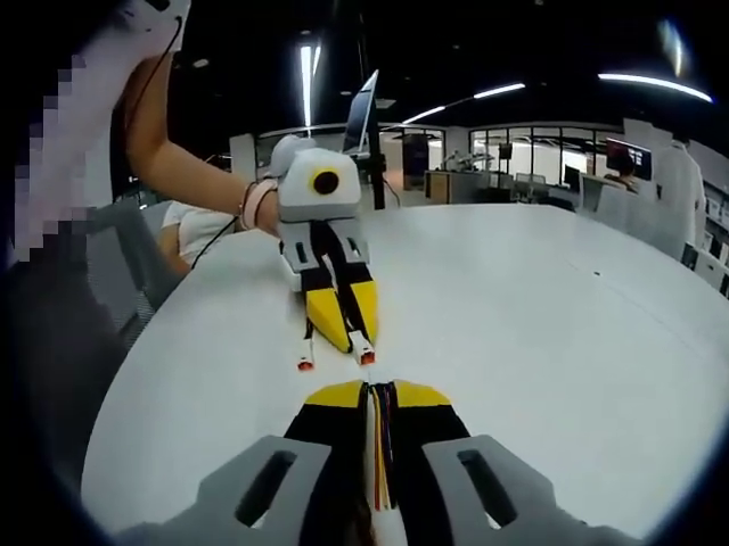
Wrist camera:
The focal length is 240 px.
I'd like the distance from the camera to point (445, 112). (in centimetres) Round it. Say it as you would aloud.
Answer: four hundred forty-nine centimetres
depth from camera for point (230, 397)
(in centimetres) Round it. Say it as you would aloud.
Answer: twelve centimetres
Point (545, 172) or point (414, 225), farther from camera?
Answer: point (545, 172)
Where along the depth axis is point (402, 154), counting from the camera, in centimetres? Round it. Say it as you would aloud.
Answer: five hundred six centimetres
